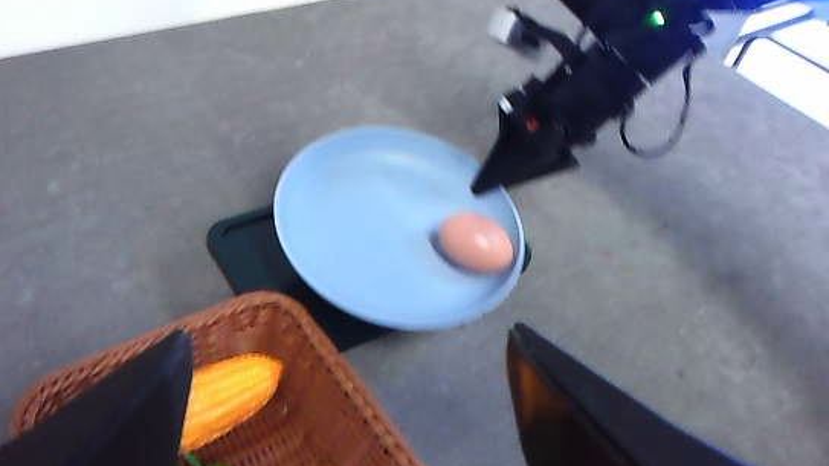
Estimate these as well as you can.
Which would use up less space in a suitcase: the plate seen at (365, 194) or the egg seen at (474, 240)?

the egg

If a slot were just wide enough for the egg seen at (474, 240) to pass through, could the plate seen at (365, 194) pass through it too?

no

